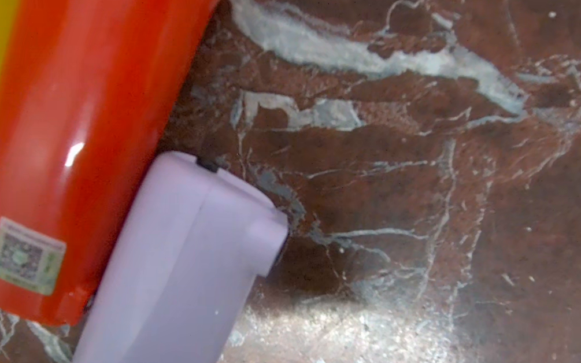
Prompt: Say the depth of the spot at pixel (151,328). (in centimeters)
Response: 8.3

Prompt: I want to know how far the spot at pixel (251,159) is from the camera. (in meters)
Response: 0.115

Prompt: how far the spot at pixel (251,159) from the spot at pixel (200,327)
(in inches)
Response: 1.9

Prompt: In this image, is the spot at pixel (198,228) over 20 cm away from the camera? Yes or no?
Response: No.

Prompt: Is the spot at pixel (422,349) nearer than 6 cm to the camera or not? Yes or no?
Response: No.

